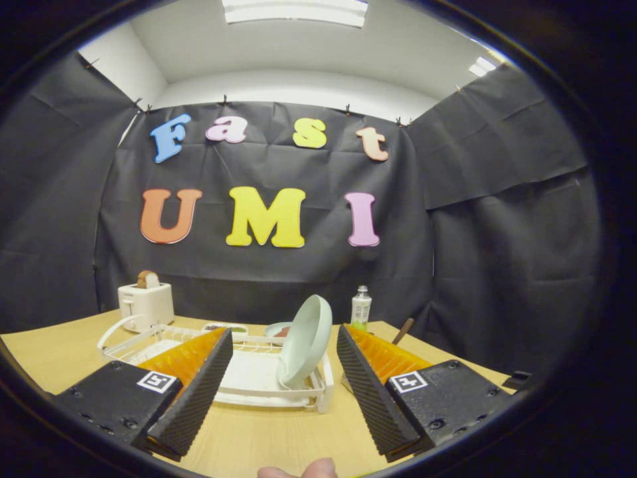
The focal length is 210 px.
<question>Next: the spot at [339, 149] or the spot at [256, 283], which is closer to the camera?
a: the spot at [256, 283]
b: the spot at [339, 149]</question>
<answer>a</answer>
<question>Checking: how far is the spot at [265, 340] from my camera right now?
a: 44.1 cm
b: 22.0 cm</question>
<answer>a</answer>
<question>For this image, is the camera closer to the spot at [117, 258] or not, when compared with the spot at [282, 157]?
a: Yes
b: No</question>
<answer>a</answer>
<question>Distance from the spot at [236, 189] to the spot at [339, 149]?
a: 64.1 cm
b: 45.2 cm</question>
<answer>a</answer>
<question>What distance separates the spot at [236, 189] from the camera?
a: 93.9 cm
b: 53.7 cm</question>
<answer>a</answer>
<question>How far does the camera sit from the spot at [384, 360]?
a: 5.7 cm
b: 9.1 cm
c: 14.4 cm
d: 3.6 cm</question>
<answer>b</answer>
<question>Between the spot at [117, 258] and the spot at [282, 157], how far is it?
a: 150.5 cm
b: 103.3 cm</question>
<answer>b</answer>
